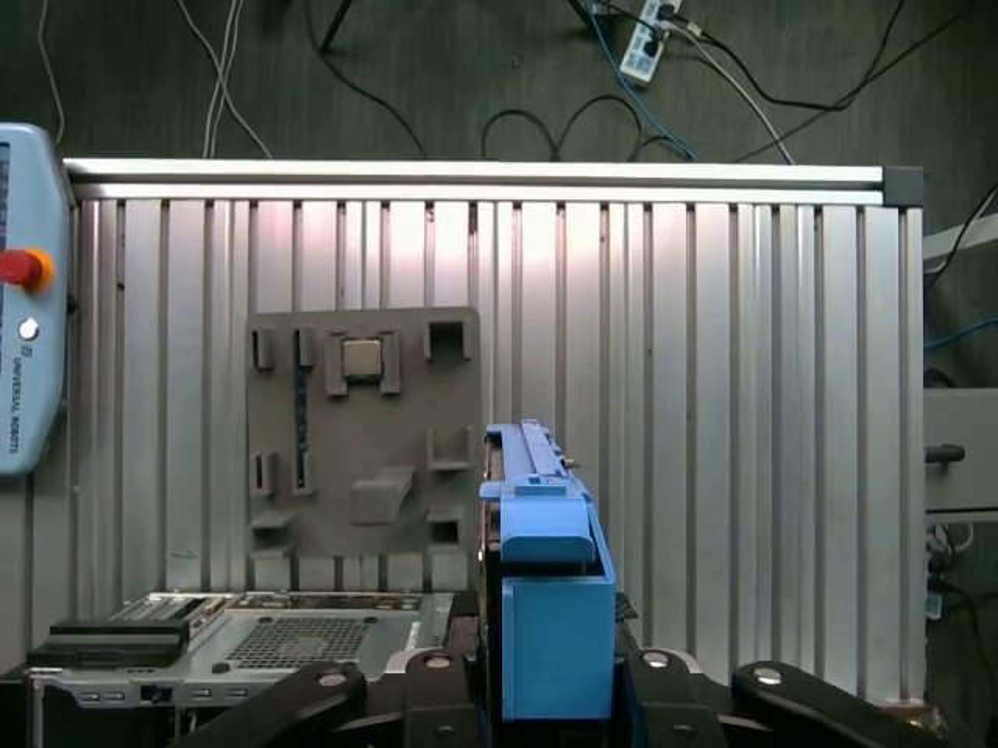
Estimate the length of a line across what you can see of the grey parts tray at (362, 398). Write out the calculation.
Physical size ≈ 21.5 cm
Edge pixels: (360, 312), (369, 553)
Size in pixels = √((369 − 360)² + (553 − 312)²) = 241 px
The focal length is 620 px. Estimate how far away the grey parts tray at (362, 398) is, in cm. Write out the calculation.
Distance from the camera = focal length × physical size / size in pixels = 620 × 21.5 / 241 = 55.3 cm
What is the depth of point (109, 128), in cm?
139.7
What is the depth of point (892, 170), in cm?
56.8
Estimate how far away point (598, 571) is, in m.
0.119
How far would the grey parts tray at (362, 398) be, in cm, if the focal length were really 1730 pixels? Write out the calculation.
Distance from the camera = focal length × physical size / size in pixels = 1730 × 21.5 / 241 = 154.3 cm
